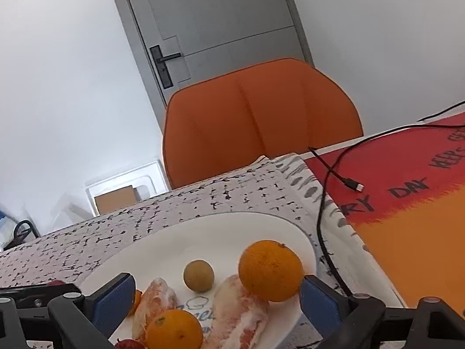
Would a block dropped immediately to the image-left of the brown-green round fruit near (197, 275) crowd the space between the brown-green round fruit near (197, 275) and the orange near (270, 270)?
No.
If the orange near (270, 270) had been mistakenly moved to exactly where the brown-green round fruit near (197, 275) is, which way would it need to go back in the image, left or right?
Right.
